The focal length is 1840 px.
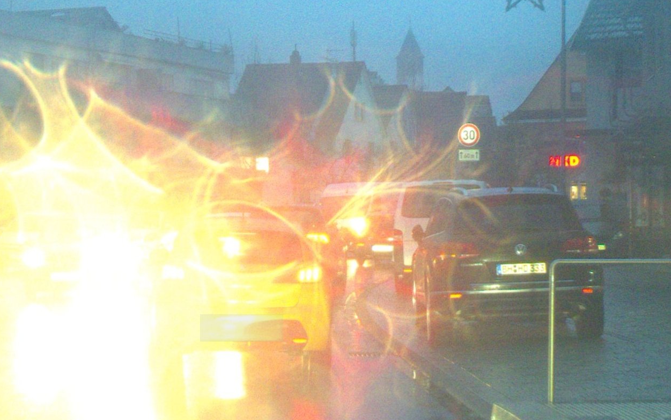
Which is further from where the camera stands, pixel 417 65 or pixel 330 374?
pixel 417 65

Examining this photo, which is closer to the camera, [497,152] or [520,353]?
[520,353]

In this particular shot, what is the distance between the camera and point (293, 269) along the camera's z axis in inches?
645

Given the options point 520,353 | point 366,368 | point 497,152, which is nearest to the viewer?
point 366,368

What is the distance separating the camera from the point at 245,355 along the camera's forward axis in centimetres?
1625

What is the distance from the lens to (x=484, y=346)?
1991cm

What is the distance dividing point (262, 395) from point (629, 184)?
1682 inches

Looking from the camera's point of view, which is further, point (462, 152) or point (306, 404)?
point (462, 152)

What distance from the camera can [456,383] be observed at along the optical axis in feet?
54.6

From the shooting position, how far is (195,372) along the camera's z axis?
16.1 meters

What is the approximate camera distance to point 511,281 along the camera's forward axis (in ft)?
64.1

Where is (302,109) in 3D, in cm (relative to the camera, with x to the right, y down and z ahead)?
(-110, -332, 6120)

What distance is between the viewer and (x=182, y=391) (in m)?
16.2

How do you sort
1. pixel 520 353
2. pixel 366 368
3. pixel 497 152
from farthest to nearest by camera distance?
pixel 497 152 → pixel 520 353 → pixel 366 368

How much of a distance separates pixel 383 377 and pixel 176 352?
6.30 ft

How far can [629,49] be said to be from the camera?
195 ft

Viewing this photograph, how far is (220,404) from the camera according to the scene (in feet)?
53.4

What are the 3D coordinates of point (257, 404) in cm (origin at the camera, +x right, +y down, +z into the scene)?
(-69, 170, 1623)

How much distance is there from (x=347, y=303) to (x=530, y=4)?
23013mm

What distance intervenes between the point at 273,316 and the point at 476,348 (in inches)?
153

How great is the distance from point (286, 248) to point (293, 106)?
44995 millimetres

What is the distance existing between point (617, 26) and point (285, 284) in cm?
4513

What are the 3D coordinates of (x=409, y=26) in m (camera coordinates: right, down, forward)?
(1.92, -4.72, 47.69)
